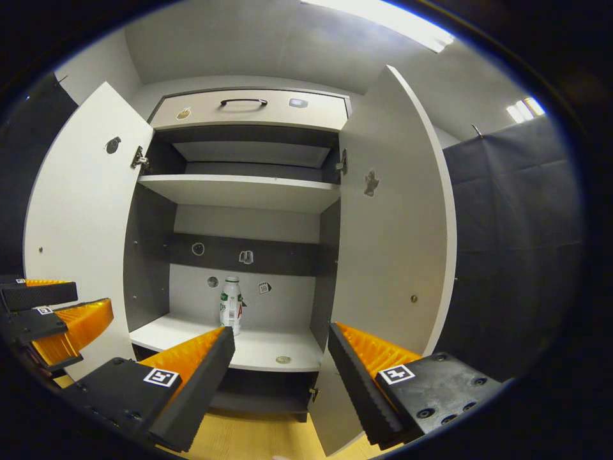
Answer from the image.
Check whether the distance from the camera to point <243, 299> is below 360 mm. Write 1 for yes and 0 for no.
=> 0
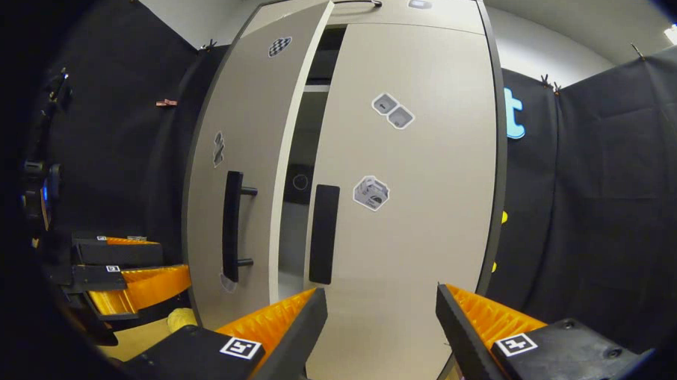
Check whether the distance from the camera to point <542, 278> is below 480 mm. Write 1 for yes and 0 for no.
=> 0
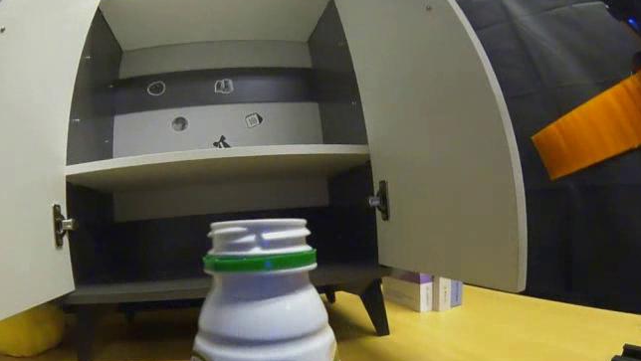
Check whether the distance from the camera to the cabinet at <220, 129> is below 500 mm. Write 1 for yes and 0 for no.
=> 0
